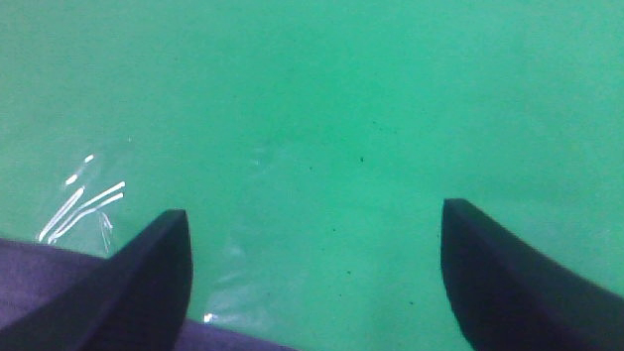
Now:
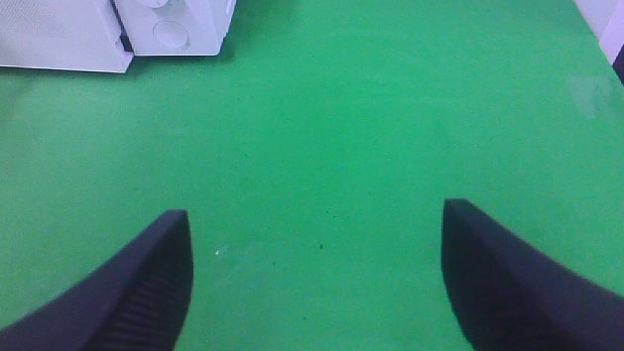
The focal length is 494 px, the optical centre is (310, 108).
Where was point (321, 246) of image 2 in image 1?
[367, 159]
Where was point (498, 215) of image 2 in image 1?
[569, 163]
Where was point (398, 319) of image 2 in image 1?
[433, 253]
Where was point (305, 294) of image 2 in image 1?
[342, 207]
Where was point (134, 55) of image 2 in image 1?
out of view
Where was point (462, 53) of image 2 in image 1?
out of view
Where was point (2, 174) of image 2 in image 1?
[35, 7]
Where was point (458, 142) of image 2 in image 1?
[547, 65]
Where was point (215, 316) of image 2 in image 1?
[249, 211]
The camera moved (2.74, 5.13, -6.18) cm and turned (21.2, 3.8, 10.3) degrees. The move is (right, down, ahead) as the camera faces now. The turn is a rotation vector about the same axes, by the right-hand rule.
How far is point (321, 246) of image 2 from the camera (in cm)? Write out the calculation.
Match in image 1: (367, 159)
Lens distortion: small
Without the rotation = (367, 159) rotated by (-21.2, -3.8, -10.3) degrees = (365, 349)
Parallax in y = 349 - 246 = 103 px
Pixels from centre = 349 - 108 = 241 px
Depth = (focal length · move down - pixels from centre · move ahead) / parallax = (494 · 5.13 - 241 · (-6.18)) / 103 = (2534.22 - (-1489.38)) / 103 = 4023.6 / 103 = 39.1 cm
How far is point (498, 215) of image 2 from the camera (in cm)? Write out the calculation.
Match in image 1: (569, 163)
Lens distortion: small
Without the rotation = (569, 163) rotated by (-21.2, -3.8, -10.3) degrees = (574, 308)
Parallax in y = 308 - 215 = 93 px
Pixels from centre = 308 - 108 = 200 px
Depth = (focal length · move down - pixels from centre · move ahead) / parallax = (494 · 5.13 - 200 · (-6.18)) / 93 = (2534.22 - (-1236)) / 93 = 3770.22 / 93 = 40.5 cm
